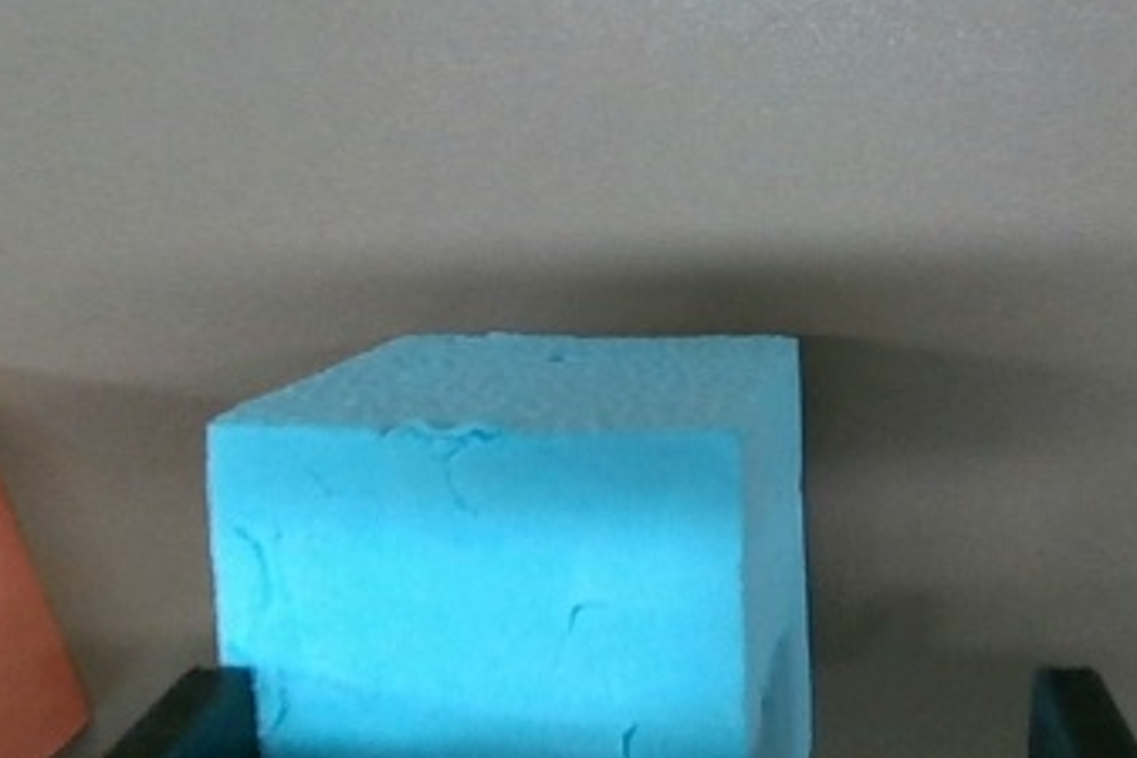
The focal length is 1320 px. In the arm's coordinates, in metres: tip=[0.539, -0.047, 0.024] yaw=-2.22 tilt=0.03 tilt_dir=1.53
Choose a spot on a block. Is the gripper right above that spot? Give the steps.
Block: pixel (509, 648)
Where the gripper would land: (649, 696)
Error right in the picture ≈ -0.011 m
Error up in the picture ≈ 0.021 m
Picture right, in the arm's axes = (cos(yaw), sin(yaw)) = (cos(-2.22), sin(-2.22)) = (-0.605, -0.797)
Picture up, in the arm's axes = (-sin(yaw), cos(yaw)) = (0.797, -0.605)
Move = error right * picture right + error up * picture up = -0.011 * (-0.605, -0.797) + 0.021 * (0.797, -0.605) = (0.023, -0.004) m
Goal = tip + move = (0.539, -0.047) + (0.023, -0.004) = (0.562, -0.051) m
Length of the move = sqrt(0.023^2 + (-0.004)^2) = 0.023 m
Lined up (within 0.02 m)? 0.023 >= 0.02, so no
